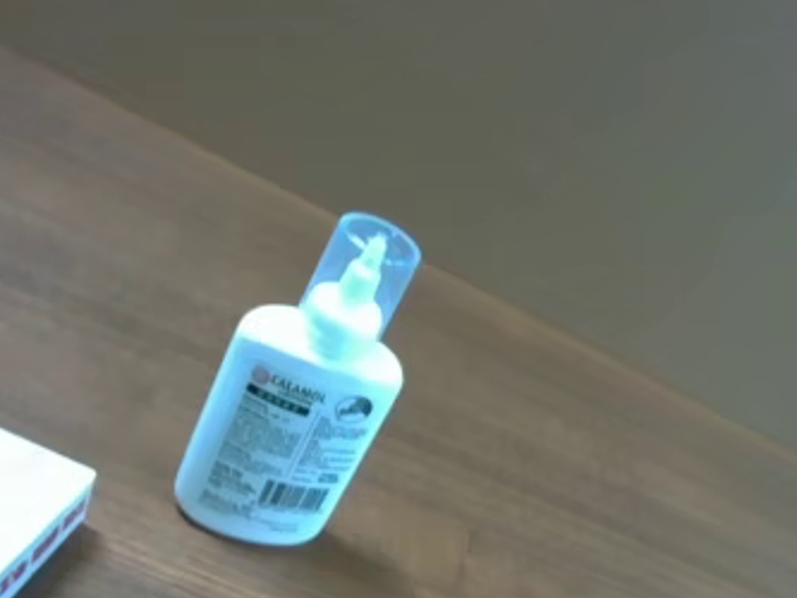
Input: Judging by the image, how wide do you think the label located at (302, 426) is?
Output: A gripper closing on the label located at (302, 426) needs an opening of about 1.9 inches.
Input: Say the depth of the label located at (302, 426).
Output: Seen from the camera, the label located at (302, 426) lies at a depth of 11.1 inches.
